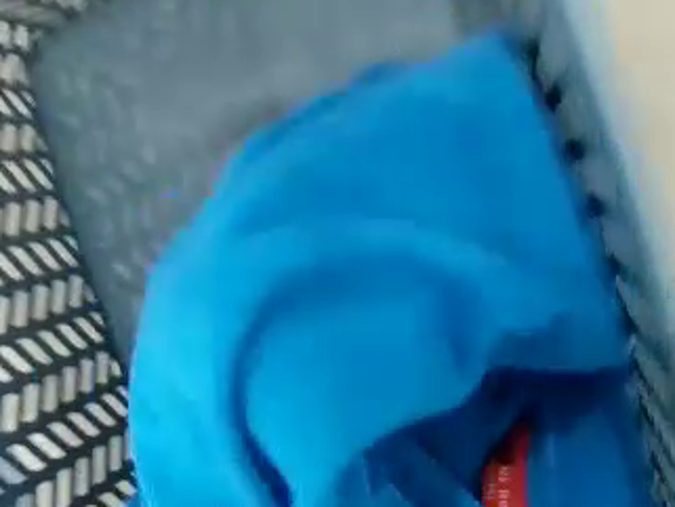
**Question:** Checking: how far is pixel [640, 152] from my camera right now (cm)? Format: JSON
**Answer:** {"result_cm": 15.0}

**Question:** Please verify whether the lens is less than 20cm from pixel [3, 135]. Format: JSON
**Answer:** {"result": false}

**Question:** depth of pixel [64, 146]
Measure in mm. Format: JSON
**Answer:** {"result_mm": 319}

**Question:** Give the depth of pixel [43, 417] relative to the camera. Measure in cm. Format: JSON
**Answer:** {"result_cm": 26.5}

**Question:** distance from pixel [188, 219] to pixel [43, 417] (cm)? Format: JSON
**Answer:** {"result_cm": 9.9}

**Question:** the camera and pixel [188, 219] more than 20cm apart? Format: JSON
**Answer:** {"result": true}

